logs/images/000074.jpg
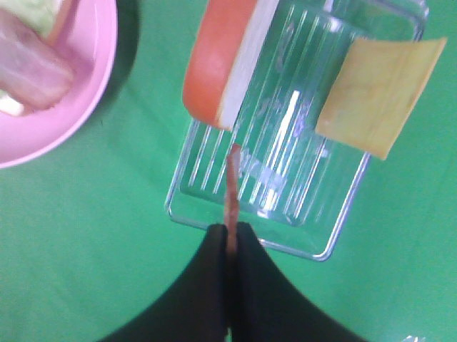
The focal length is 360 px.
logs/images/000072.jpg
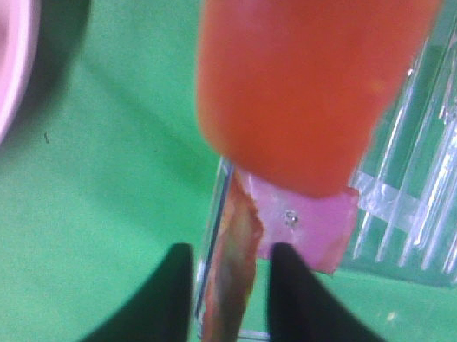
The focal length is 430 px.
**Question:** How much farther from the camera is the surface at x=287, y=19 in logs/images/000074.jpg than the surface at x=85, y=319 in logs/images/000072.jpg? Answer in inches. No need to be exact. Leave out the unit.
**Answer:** 3

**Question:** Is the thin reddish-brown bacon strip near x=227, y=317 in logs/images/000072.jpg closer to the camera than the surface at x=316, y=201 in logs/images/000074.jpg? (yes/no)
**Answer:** yes

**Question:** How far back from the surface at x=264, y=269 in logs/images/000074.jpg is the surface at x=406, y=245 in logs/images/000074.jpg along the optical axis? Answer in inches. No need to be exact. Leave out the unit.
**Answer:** 10

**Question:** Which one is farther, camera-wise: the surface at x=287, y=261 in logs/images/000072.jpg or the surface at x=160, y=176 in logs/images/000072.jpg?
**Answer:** surface at x=160, y=176 in logs/images/000072.jpg

